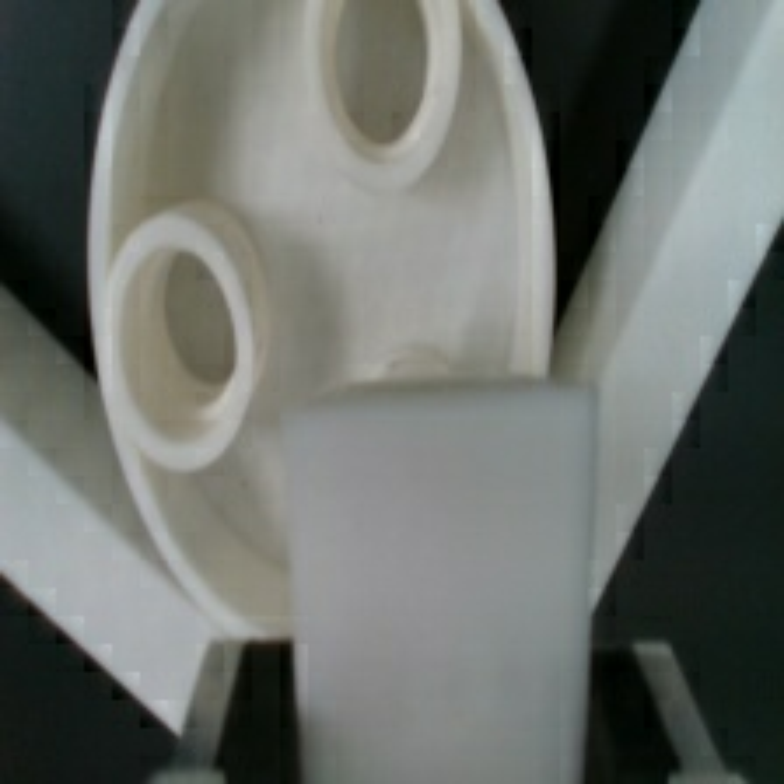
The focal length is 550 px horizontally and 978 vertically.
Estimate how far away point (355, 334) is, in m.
0.140
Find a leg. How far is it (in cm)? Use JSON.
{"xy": [439, 561], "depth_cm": 6.6}
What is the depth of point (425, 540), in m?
0.066
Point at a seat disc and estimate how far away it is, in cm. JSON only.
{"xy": [271, 421], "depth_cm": 14.2}
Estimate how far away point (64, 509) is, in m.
0.124
